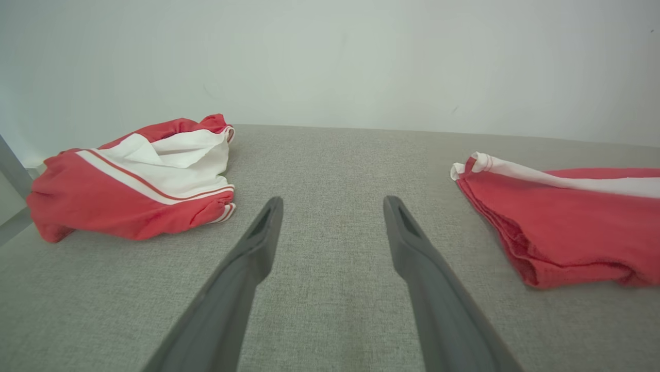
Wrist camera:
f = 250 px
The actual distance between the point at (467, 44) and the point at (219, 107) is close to 567 millimetres.
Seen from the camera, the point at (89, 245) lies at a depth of 223 millimetres.
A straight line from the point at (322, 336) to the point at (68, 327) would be 180 millimetres long.
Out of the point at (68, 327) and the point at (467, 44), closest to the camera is the point at (68, 327).
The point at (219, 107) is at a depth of 604 millimetres.
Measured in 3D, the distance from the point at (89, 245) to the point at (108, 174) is 68 millimetres.
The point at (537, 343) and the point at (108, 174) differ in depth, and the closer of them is the point at (537, 343).
